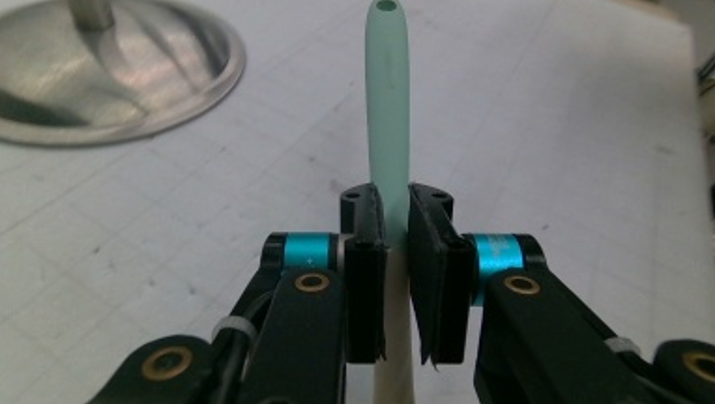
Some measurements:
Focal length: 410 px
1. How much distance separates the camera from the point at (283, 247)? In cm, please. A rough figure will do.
8
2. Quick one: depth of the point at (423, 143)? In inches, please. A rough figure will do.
8
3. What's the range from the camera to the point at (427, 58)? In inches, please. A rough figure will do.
11
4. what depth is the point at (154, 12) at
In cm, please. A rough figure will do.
24
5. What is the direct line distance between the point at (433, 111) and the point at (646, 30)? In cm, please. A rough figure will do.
27
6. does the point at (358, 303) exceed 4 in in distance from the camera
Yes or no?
no
